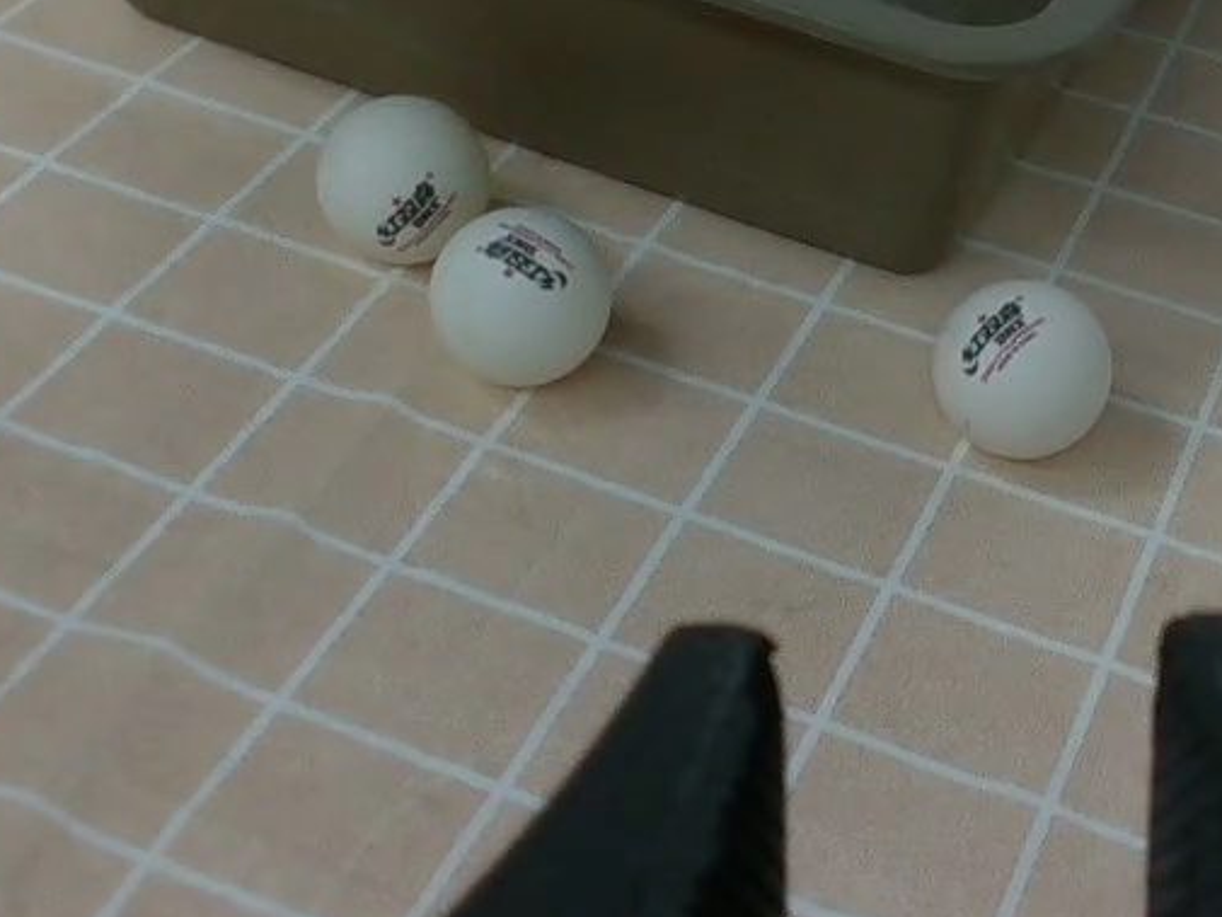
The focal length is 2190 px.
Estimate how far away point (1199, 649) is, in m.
0.11
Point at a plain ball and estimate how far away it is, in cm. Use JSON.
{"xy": [1022, 356], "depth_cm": 47.3}
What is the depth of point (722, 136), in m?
0.53
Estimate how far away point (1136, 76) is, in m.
0.63
